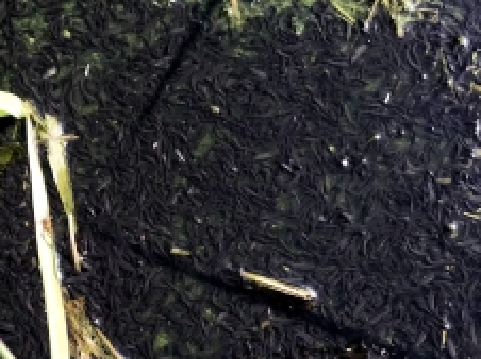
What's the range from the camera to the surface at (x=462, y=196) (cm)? 91.8 cm
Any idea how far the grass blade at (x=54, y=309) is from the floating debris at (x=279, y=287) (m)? 0.189 m
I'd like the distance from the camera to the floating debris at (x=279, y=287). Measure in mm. 915 mm
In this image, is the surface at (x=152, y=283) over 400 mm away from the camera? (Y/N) Y
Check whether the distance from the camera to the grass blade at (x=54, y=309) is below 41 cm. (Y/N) N
